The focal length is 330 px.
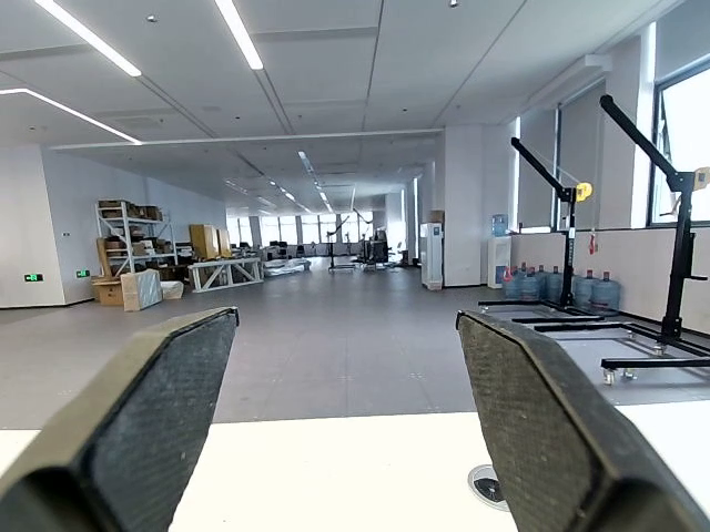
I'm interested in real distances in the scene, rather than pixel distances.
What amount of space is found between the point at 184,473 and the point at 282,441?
0.36 m

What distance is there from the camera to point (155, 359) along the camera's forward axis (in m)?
0.06

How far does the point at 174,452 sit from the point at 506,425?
0.228 ft

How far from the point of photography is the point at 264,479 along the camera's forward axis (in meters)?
0.34

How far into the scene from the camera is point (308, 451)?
382 mm

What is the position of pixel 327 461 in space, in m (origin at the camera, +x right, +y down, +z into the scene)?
(-0.029, 0.184, 0.363)

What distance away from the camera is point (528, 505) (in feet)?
0.21

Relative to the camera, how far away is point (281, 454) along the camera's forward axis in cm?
37.7

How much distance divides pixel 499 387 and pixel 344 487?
0.995 ft

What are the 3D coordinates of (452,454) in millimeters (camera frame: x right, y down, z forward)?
(105, 177, 364)

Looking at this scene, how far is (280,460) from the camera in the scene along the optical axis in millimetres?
368

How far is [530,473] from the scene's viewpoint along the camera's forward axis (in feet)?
0.21

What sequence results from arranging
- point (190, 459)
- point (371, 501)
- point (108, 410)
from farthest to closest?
point (371, 501) → point (190, 459) → point (108, 410)

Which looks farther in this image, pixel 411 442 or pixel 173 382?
pixel 411 442

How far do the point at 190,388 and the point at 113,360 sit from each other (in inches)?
0.66

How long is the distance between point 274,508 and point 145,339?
0.30 meters

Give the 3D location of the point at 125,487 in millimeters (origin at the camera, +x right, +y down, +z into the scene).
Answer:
(-36, 31, 53)

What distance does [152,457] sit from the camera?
0.199 ft

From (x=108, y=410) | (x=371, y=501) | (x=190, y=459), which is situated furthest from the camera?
(x=371, y=501)

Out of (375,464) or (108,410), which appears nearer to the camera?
(108,410)

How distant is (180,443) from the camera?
0.07 metres

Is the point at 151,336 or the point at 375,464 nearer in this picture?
the point at 151,336

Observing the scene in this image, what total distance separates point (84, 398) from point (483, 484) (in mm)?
354
